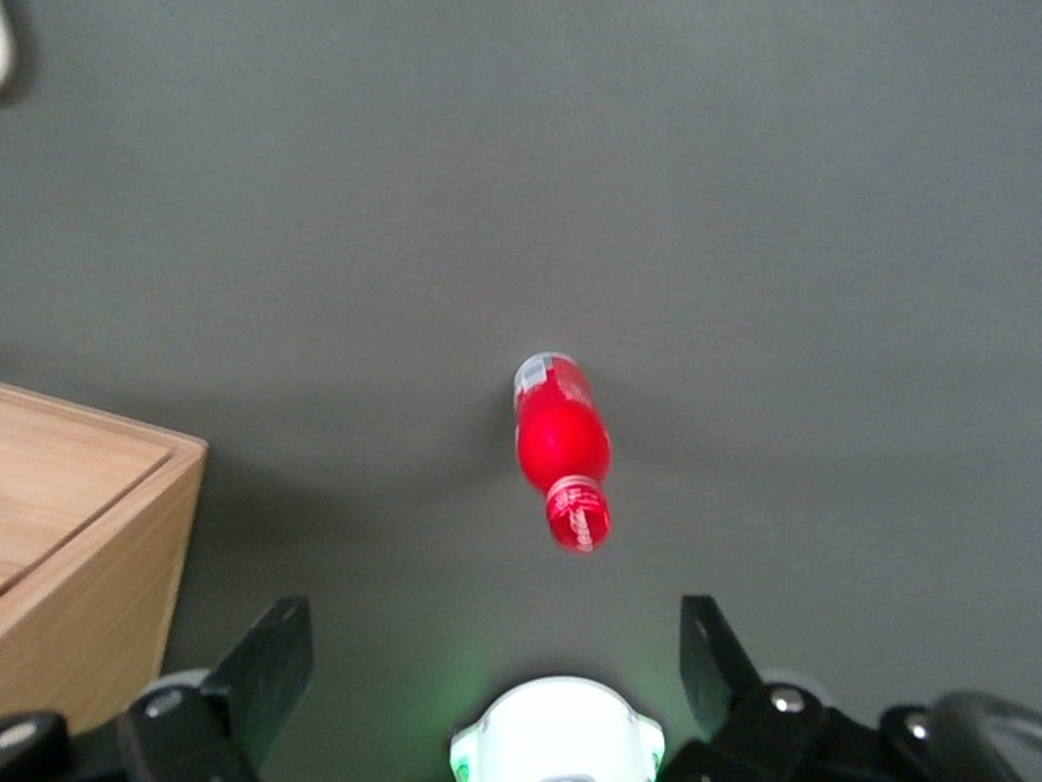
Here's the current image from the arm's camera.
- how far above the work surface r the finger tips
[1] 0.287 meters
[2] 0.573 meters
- [1] 0.287 meters
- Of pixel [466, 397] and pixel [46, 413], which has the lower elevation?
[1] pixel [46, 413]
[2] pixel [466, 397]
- [2] pixel [466, 397]
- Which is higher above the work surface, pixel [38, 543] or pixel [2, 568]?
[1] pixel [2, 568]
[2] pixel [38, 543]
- [1] pixel [2, 568]
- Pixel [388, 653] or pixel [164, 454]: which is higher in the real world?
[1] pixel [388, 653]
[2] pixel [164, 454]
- [2] pixel [164, 454]
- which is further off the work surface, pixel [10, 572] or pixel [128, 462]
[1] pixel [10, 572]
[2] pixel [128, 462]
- [1] pixel [10, 572]
